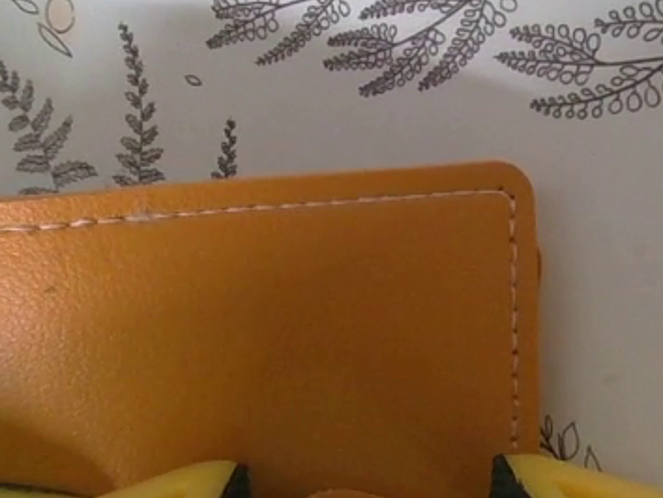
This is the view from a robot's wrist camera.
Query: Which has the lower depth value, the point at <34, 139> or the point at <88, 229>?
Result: It's the point at <88, 229>.
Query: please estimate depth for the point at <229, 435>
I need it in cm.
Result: 9.5 cm.
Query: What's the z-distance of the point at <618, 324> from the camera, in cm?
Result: 9.4 cm from the camera.
